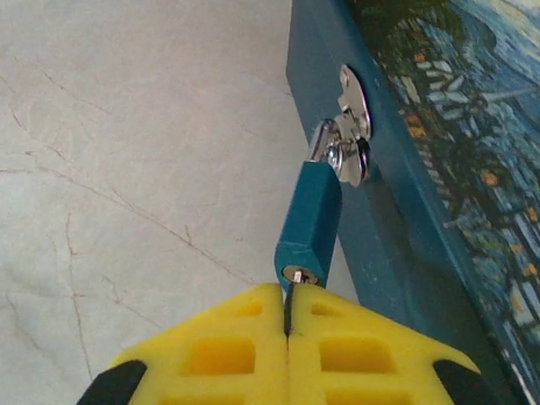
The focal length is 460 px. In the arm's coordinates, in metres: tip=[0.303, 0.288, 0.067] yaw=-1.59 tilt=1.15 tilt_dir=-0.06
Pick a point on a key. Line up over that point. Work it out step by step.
Key: at (289, 299)
Going straight down, the gripper lands at: (272, 376)
Error right in the image ≈ -0.001 m
Error up in the image ≈ -0.002 m
Image right, in the arm's axes = (cos(yaw), sin(yaw)) = (cos(-1.59), sin(-1.59)) = (-0.019, -1.000)
Image up, in the arm's axes = (-sin(yaw), cos(yaw)) = (1.000, -0.019)
Move = error right × image right + error up × image up = -0.001 × (-0.019, -1.000) + (-0.002) × (1.000, -0.019) = (-0.002, 0.001) m
Target = tip + move = (0.303, 0.288) + (-0.002, 0.001) = (0.301, 0.289) m
Distance to move = √((-0.002)² + 0.001²) = 0.002 m
Lined up to begin with (within 0.02 m)? 0.002 < 0.02, so yes
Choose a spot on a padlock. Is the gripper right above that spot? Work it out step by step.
Padlock: at (308, 212)
Going straight down, the gripper lands at: (272, 376)
Error right in the image ≈ 0.005 m
Error up in the image ≈ 0.019 m
Image right, in the arm's axes = (cos(yaw), sin(yaw)) = (cos(-1.59), sin(-1.59)) = (-0.019, -1.000)
Image up, in the arm's axes = (-sin(yaw), cos(yaw)) = (1.000, -0.019)
Move = error right × image right + error up × image up = 0.005 × (-0.019, -1.000) + 0.019 × (1.000, -0.019) = (0.019, -0.005) m
Target = tip + move = (0.303, 0.288) + (0.019, -0.005) = (0.322, 0.283) m
Distance to move = √(0.019² + (-0.005)²) = 0.01965 m
Lined up (within 0.02 m)? 0.01965 < 0.02, so yes
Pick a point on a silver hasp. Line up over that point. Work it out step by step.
Silver hasp: at (350, 132)
Going straight down, the gripper lands at: (272, 376)
Error right in the image ≈ 0.018 m
Error up in the image ≈ 0.049 m
Image right, in the arm's axes = (cos(yaw), sin(yaw)) = (cos(-1.59), sin(-1.59)) = (-0.019, -1.000)
Image up, in the arm's axes = (-sin(yaw), cos(yaw)) = (1.000, -0.019)
Move = error right × image right + error up × image up = 0.018 × (-0.019, -1.000) + 0.049 × (1.000, -0.019) = (0.049, -0.019) m
Target = tip + move = (0.303, 0.288) + (0.049, -0.019) = (0.352, 0.269) m
Distance to move = √(0.049² + (-0.019)²) = 0.053 m
Lined up to begin with (within 0.02 m)? 0.053 ≥ 0.02, so no
